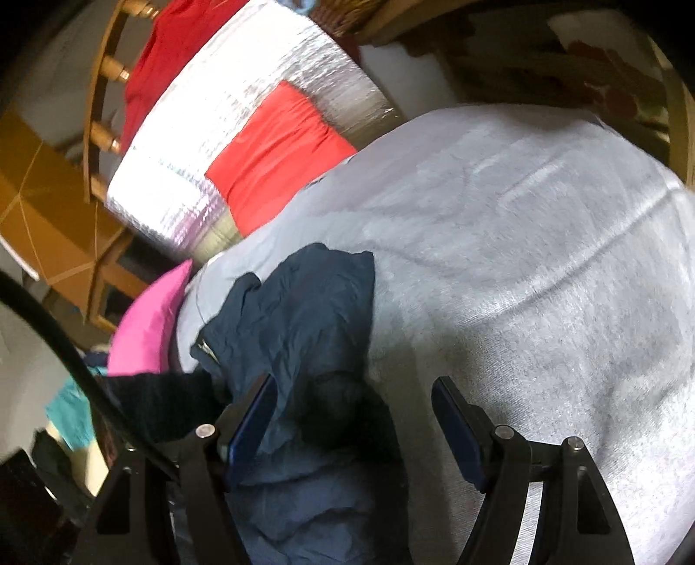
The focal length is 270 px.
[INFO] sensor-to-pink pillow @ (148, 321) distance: 51.2 cm
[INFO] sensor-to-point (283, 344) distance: 22.3 cm
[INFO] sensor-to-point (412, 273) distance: 23.4 cm
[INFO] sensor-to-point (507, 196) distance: 20.2 cm
